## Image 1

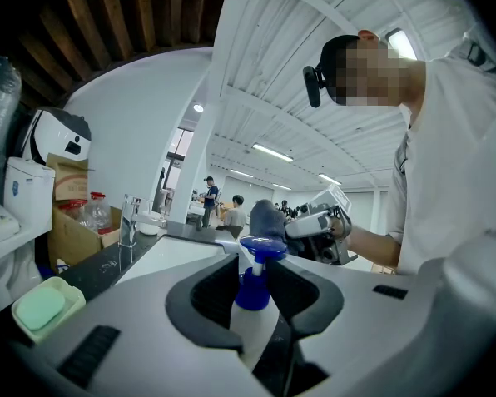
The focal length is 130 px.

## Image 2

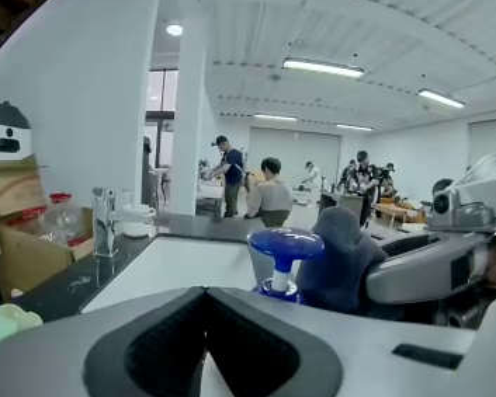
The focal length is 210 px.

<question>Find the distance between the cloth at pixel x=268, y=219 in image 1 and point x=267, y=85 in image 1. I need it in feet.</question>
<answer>7.4 ft</answer>
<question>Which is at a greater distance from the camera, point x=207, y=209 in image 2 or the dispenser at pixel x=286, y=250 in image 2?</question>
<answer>Point x=207, y=209 in image 2</answer>
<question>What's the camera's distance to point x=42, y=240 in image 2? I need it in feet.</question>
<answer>1.8 ft</answer>
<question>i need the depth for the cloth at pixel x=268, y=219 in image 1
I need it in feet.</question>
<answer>0.5 ft</answer>
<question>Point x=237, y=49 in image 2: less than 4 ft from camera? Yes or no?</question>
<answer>No</answer>
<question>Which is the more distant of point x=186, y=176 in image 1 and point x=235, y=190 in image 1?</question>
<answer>Point x=235, y=190 in image 1</answer>
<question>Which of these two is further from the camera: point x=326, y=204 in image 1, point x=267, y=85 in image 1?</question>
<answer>Point x=267, y=85 in image 1</answer>
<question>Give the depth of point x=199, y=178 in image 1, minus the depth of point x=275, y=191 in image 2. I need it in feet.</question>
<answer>6.8 ft</answer>
